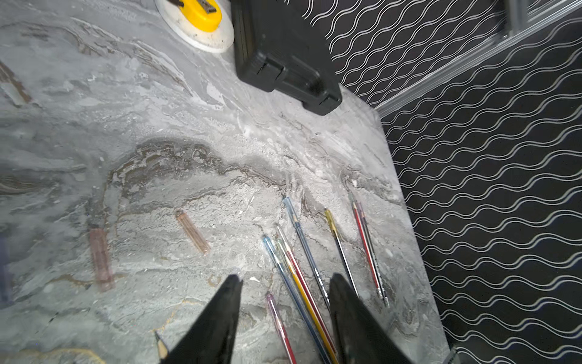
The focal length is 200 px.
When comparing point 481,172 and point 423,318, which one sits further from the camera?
point 481,172

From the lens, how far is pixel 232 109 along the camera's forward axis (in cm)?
31.1

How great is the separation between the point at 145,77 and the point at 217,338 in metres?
0.273

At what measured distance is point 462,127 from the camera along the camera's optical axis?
0.623 meters

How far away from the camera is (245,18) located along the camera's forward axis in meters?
0.335

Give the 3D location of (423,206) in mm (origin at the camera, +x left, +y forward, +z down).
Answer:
(-449, 666, 105)

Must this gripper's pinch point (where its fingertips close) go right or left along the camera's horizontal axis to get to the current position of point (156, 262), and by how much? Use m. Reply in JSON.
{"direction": "left", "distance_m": 0.122}

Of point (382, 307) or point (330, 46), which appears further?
point (330, 46)

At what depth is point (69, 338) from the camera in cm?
14.5

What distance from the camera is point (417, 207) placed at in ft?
2.224

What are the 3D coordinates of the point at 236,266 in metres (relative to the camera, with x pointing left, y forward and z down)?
(0.059, 0.239, 0.103)

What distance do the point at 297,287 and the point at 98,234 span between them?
22.8 centimetres

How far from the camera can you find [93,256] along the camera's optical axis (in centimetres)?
16.3

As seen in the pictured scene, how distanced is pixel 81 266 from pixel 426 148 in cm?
84.2

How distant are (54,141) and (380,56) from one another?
71.9cm

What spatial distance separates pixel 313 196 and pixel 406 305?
0.339 m

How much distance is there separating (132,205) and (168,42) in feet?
0.691

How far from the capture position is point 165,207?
210mm

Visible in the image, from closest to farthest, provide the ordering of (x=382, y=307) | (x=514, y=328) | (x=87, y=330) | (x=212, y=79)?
(x=87, y=330) < (x=212, y=79) < (x=382, y=307) < (x=514, y=328)

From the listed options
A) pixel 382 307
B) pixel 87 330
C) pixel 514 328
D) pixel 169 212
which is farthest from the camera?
pixel 514 328

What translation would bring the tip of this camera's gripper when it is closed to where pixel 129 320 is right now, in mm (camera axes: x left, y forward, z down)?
(129, 72, 64)

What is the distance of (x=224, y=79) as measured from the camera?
1.056 ft

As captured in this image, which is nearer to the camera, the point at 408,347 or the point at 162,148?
the point at 162,148

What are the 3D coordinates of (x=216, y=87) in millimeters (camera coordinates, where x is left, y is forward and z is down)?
(104, 305, -119)

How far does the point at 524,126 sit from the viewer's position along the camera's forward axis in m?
0.520

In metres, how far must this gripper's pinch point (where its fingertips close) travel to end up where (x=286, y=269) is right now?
0.199

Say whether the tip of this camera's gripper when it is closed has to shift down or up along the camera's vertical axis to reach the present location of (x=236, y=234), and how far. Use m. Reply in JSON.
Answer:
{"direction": "down", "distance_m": 0.021}
